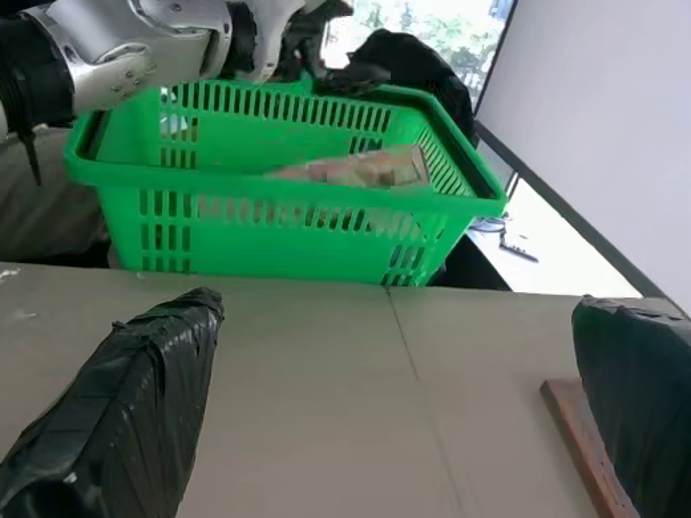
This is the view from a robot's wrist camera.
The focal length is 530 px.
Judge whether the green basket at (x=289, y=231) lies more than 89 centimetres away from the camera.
No
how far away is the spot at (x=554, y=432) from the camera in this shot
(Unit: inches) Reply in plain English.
Measured from the camera, the spot at (x=554, y=432) is 17.2 inches away.
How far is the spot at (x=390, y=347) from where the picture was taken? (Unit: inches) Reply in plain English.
Measured from the camera, the spot at (x=390, y=347) is 18.9 inches away.
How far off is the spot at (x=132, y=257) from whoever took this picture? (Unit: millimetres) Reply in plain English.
The spot at (x=132, y=257) has a depth from the camera of 487 millimetres.
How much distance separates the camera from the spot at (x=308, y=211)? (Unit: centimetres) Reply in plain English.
Measured from the camera, the spot at (x=308, y=211) is 48.5 centimetres away.
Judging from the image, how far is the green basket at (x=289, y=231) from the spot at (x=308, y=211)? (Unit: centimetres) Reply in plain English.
As the crow flies, the green basket at (x=289, y=231) to the spot at (x=308, y=211) is 2.7 centimetres.
